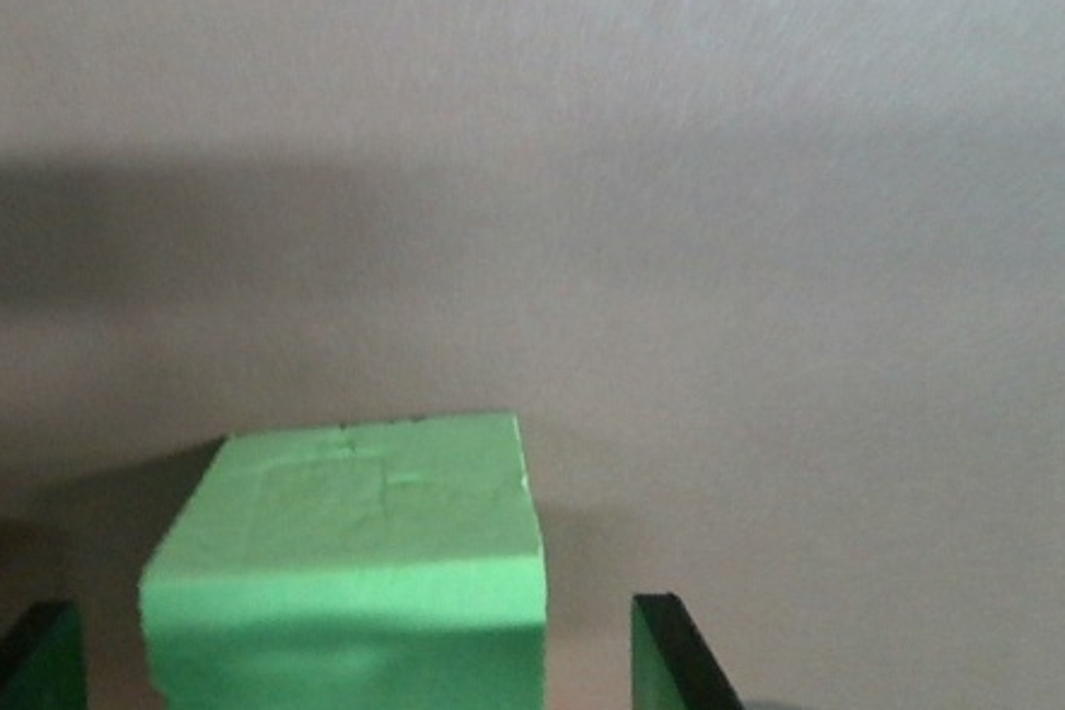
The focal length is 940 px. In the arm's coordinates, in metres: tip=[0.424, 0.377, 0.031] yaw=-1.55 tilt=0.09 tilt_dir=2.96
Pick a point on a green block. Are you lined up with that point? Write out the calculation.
Green block: at (348, 631)
Where the gripper would land: (359, 609)
Offset right in the image ≈ 0.001 m
Offset up in the image ≈ 0.016 m, ignoring height (the point only appears below the landing spot because of the viewpoint)
Image right, in the arm's axes = (cos(yaw), sin(yaw)) = (cos(-1.55), sin(-1.55)) = (0.021, -1.000)
Image up, in the arm's axes = (-sin(yaw), cos(yaw)) = (1.000, 0.021)
Move = offset right × image right + offset up × image up = 0.001 × (0.021, -1.000) + 0.016 × (1.000, 0.021) = (0.016, -0.001) m
Goal = tip + move = (0.424, 0.377) + (0.016, -0.001) = (0.440, 0.376) m
Length of the move = √(0.016² + (-0.001)²) = 0.016 m
Lined up (within 0.02 m)? 0.016 < 0.02, so yes
